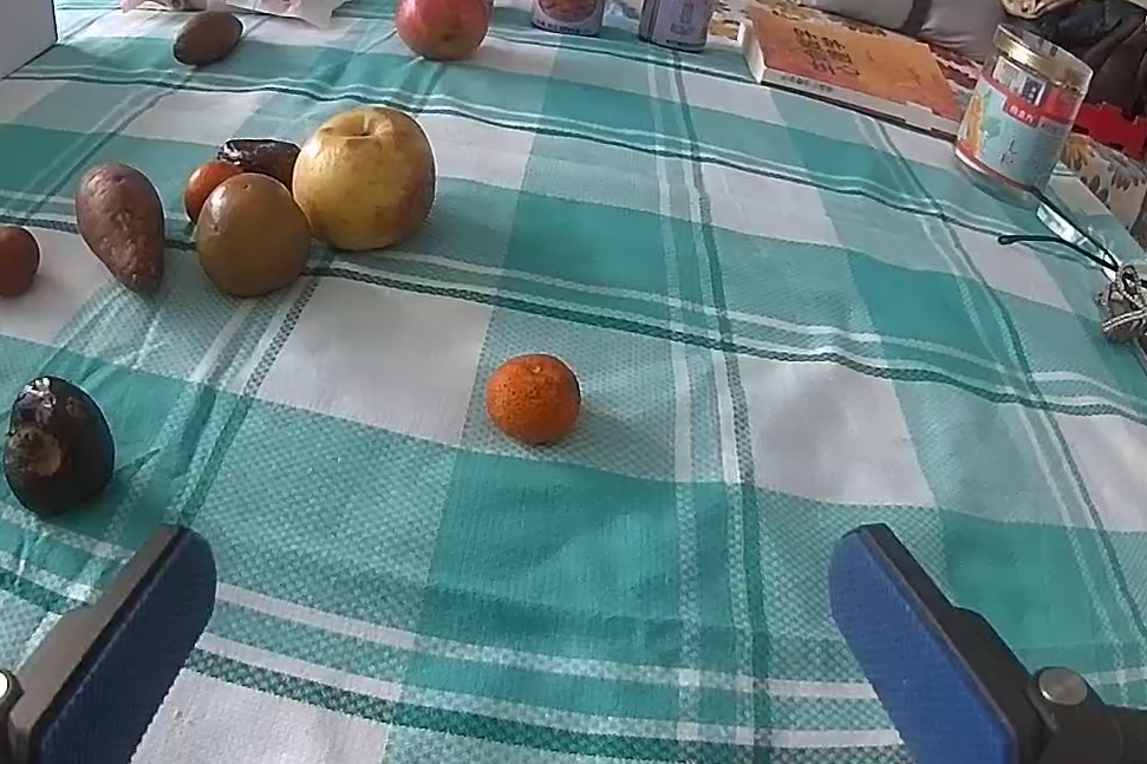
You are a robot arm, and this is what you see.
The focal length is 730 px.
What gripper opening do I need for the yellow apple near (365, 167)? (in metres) 0.062 metres
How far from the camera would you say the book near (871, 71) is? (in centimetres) 58.5 centimetres
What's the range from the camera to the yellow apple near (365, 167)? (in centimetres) 29.2 centimetres
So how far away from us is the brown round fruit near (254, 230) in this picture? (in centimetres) 26.8 centimetres
